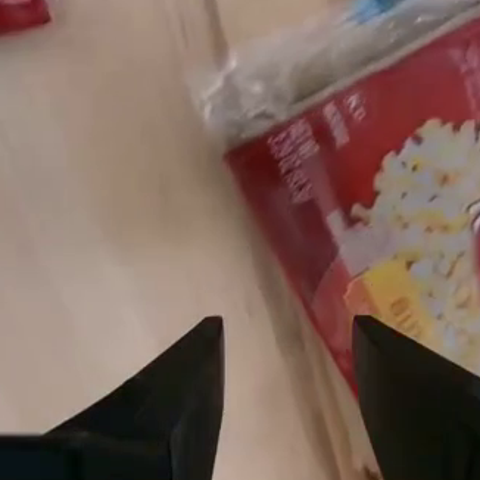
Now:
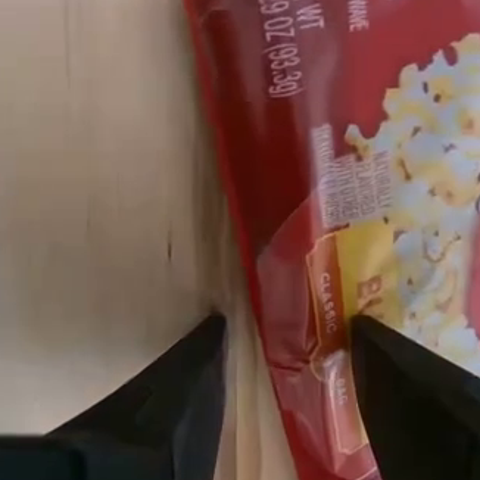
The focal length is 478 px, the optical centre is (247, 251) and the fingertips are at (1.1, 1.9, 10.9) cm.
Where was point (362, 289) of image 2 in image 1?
[395, 308]
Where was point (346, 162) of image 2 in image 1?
[357, 228]
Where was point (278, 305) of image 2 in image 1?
[336, 334]
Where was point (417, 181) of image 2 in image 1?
[414, 226]
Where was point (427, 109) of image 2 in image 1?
[409, 178]
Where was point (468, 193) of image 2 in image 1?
[461, 222]
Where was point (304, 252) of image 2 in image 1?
[342, 294]
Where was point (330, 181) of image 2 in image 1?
[348, 244]
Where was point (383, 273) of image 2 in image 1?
[407, 293]
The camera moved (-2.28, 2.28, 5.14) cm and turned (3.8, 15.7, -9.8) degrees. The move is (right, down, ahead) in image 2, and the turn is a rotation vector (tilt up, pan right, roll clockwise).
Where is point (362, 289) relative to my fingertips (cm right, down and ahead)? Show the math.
Match in image 1: (395, 308)
Lens distortion: small
Corrected for the turn = (395, 308) rotated by (-3.8, -15.7, 9.8) degrees = (247, 350)
Parallax in x = 247 - 362 = -115 px
Pixels from centre = 247 - 247 = 0 px
Depth = (focal length × move right - pixels from centre × move ahead) / parallax = (478 × (-2.28) - 0 × 5.14) / (-115) = (-1089.84 - 0) / (-115) = -1089.84 / (-115) = 9.5 cm
Right of the camera = (x - centre x) × depth / focal length = (362 - 247) × 9.5 / 478 = 2.3 cm
Down from the camera = (y - centre y) × depth / focal length = (289 - 251) × 9.5 / 478 = 0.8 cm
Offset = (right, down, depth) - fingertips = (2.3, 0.8, 9.5) - (1.1, 1.9, 10.9) = (1.2, -1.1, -1.4) cm
Between the fingers? maybe
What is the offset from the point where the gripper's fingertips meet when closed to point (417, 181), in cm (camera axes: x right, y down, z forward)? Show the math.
Match in image 1: (414, 226)
Lens distortion: small
Corrected for the turn = (414, 226) rotated by (-3.8, -15.7, 9.8) degrees = (276, 275)
Parallax in x = 276 - 417 = -141 px
Pixels from centre = 276 - 247 = 29 px
Depth = (focal length × move right - pixels from centre × move ahead) / parallax = (478 × (-2.28) - 29 × 5.14) / (-141) = (-1089.84 - 149.06) / (-141) = -1238.9 / (-141) = 8.8 cm
Right of the camera = (x - centre x) × depth / focal length = (417 - 247) × 8.8 / 478 = 3.1 cm
Down from the camera = (y - centre y) × depth / focal length = (181 - 251) × 8.8 / 478 = -1.3 cm
Offset = (right, down, depth) - fingertips = (3.1, -1.3, 8.8) - (1.1, 1.9, 10.9) = (2.0, -3.2, -2.1) cm
Between the fingers? no
